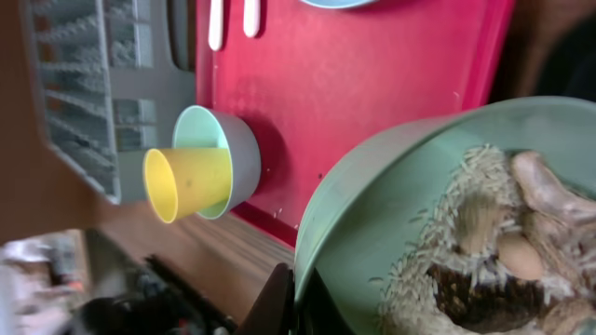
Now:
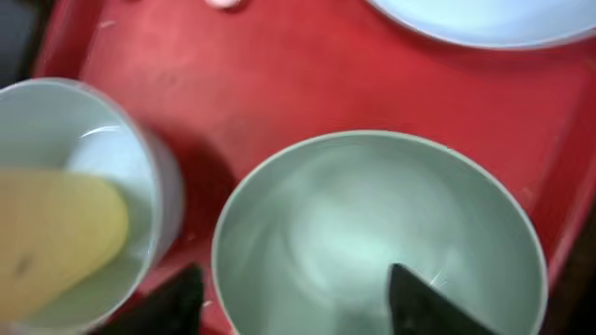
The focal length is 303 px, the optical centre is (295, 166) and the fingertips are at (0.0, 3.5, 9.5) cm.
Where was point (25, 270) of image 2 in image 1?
[190, 185]
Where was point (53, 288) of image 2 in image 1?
[204, 197]
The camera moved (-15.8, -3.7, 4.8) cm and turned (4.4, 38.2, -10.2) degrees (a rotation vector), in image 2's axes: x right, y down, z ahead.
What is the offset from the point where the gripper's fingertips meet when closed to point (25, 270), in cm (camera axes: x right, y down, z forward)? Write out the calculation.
Same point in image 1: (190, 185)
Lens distortion: small
Without the rotation = (190, 185) rotated by (-4.4, -38.2, 10.2) degrees = (-186, 171)
Shift in x = -186 - 25 = -211 px
Pixels from centre = -186 - 295 = -481 px
Depth = (focal length * move right - pixels from centre * move ahead) / shift = (303 * (-15.8) - (-481) * 4.8) / (-211) = (-4787.4 - (-2308.8)) / (-211) = -2478.6 / (-211) = 11.7 cm
Right of the camera = (x - centre x) * depth / focal length = (25 - 295) * 11.7 / 303 = -10.4 cm
Down from the camera = (y - centre y) * depth / focal length = (270 - 166) * 11.7 / 303 = 4.0 cm
Offset = (right, down, depth) - fingertips = (-10.4, 4.0, 11.7) - (0.0, 3.5, 9.5) = (-10.4, 0.5, 2.2) cm
Is that point where the fingertips would close? no
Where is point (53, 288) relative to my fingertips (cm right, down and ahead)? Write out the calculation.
Same point in image 1: (204, 197)
Lens distortion: small
Without the rotation = (204, 197) rotated by (-4.4, -38.2, 10.2) degrees = (-152, 196)
Shift in x = -152 - 53 = -205 px
Pixels from centre = -152 - 295 = -447 px
Depth = (focal length * move right - pixels from centre * move ahead) / shift = (303 * (-15.8) - (-447) * 4.8) / (-205) = (-4787.4 - (-2145.6)) / (-205) = -2641.8 / (-205) = 12.9 cm
Right of the camera = (x - centre x) * depth / focal length = (53 - 295) * 12.9 / 303 = -10.3 cm
Down from the camera = (y - centre y) * depth / focal length = (288 - 166) * 12.9 / 303 = 5.2 cm
Offset = (right, down, depth) - fingertips = (-10.3, 5.2, 12.9) - (0.0, 3.5, 9.5) = (-10.3, 1.7, 3.4) cm
Is that point where the fingertips would close? no
